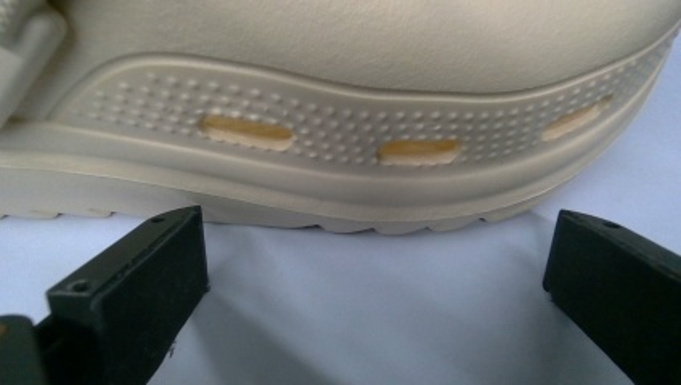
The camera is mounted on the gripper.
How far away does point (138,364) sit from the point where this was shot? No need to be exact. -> 6 cm
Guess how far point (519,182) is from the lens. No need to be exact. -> 11 cm
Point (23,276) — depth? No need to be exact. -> 12 cm
